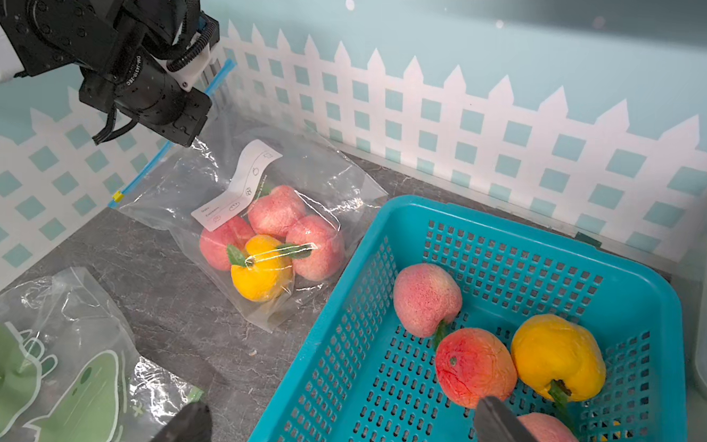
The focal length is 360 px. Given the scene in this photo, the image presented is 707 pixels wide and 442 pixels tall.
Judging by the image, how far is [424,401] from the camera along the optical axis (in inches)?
14.31

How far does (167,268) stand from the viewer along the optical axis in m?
0.498

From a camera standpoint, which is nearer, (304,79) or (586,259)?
(586,259)

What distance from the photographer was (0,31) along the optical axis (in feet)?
0.805

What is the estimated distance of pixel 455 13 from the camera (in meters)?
0.435

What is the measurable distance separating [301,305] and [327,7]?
393 mm

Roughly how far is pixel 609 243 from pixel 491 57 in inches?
11.39

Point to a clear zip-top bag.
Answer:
[268, 240]

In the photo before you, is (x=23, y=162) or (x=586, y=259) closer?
(x=586, y=259)

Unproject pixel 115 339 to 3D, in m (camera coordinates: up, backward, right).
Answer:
(-0.138, -0.431, -0.297)

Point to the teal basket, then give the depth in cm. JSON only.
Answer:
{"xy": [335, 305], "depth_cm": 32.3}

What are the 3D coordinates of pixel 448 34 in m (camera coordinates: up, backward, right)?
(0.216, -0.454, 0.117)

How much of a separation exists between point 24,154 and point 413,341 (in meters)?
0.624

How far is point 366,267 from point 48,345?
42.0 centimetres

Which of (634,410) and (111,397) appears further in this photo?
(111,397)

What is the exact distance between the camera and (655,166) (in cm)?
42.6

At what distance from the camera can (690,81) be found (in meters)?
0.364

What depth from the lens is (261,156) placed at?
21.88 inches

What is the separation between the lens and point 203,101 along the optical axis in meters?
0.439
